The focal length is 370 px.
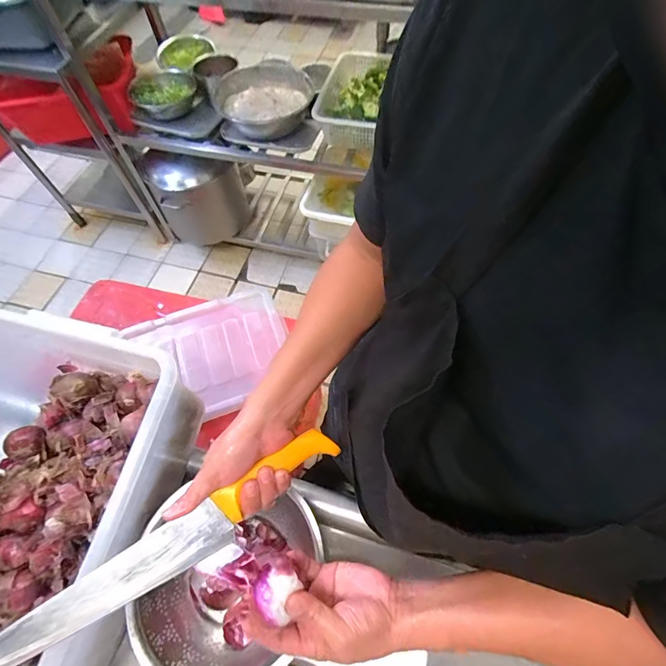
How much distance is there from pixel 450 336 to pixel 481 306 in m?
0.03

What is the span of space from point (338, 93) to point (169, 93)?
2.018ft

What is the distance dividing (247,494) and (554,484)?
0.901 ft

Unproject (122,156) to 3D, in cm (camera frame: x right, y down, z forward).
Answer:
(-84.7, -71.2, 149.8)

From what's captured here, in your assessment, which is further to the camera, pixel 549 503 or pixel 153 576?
pixel 153 576

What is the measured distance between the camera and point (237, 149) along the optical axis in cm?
129.6

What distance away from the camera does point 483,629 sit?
0.33 metres

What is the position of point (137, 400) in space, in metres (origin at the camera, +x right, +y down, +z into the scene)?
(-0.282, 0.097, 0.537)

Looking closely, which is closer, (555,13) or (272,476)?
(555,13)

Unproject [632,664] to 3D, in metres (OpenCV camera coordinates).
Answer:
(0.219, 0.243, 0.272)

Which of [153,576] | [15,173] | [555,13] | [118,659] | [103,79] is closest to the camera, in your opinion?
[555,13]

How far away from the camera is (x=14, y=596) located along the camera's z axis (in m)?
0.44

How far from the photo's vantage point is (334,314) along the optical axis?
40.9cm

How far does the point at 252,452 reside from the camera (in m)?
0.38

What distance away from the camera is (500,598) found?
0.33 meters

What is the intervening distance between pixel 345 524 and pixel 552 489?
375 millimetres

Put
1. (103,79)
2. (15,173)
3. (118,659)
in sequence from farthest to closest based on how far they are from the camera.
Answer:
1. (15,173)
2. (103,79)
3. (118,659)

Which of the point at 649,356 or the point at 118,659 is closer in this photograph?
the point at 649,356

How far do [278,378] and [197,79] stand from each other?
4.602ft

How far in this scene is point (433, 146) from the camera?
0.23 metres

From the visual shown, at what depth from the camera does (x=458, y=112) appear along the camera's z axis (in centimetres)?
21.2

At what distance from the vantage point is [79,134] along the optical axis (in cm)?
135.3

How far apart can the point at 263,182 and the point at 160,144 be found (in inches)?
25.39
